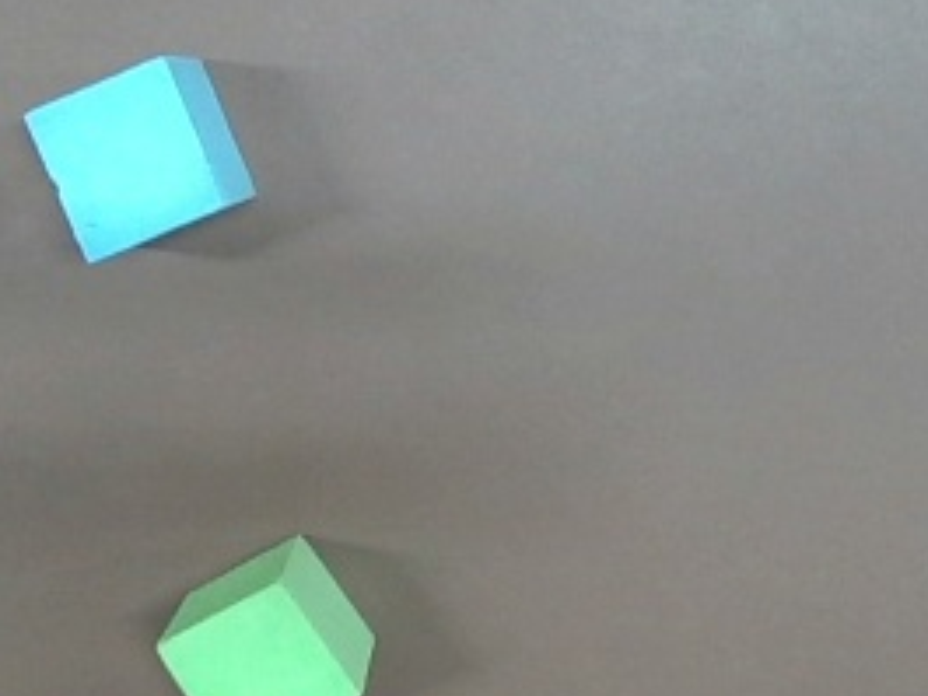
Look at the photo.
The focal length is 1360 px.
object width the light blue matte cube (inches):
2.7
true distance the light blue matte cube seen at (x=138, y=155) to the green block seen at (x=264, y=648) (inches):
7.8
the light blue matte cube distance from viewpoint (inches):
19.8
